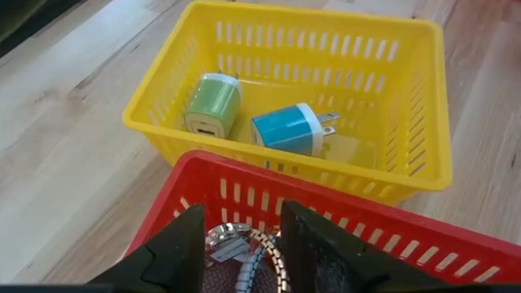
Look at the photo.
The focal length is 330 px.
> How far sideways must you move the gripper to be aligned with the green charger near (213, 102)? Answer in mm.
Left: 12 mm.
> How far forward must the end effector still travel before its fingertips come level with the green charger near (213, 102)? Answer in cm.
10.8 cm.
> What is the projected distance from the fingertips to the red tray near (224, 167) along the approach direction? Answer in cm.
4.2 cm.
